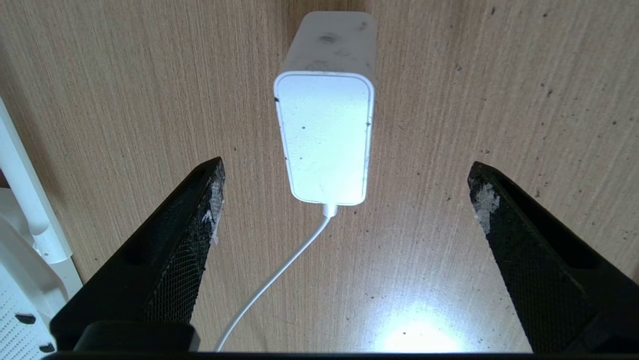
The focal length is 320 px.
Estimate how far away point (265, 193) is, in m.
0.182
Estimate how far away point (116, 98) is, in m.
0.166
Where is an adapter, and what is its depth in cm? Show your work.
Location: (322, 86)
Edge pixels: (275, 106), (372, 109)
Apparent span = sqrt((372 - 275)**2 + (109 - 106)**2) = 97 px
Real span ~ 2.9 cm
Distance from the camera = focal length * real span / apparent span = 320 * 2.9 / 97 = 9.6 cm
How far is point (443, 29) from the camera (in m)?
0.131
